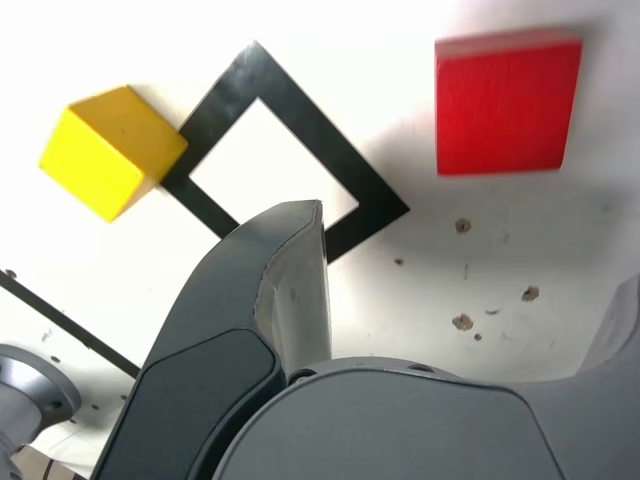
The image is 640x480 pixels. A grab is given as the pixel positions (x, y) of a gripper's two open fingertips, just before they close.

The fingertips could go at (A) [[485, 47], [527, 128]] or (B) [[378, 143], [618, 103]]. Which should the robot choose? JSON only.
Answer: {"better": "B", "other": "too_narrow"}

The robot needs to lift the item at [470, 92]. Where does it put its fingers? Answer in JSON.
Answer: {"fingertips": [[403, 106], [583, 87]]}

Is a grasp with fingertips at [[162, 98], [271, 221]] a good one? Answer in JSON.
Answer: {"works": false, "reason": "slips"}

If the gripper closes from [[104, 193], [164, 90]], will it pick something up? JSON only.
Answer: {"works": true}

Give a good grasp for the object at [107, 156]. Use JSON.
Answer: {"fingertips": [[69, 101], [171, 206]]}

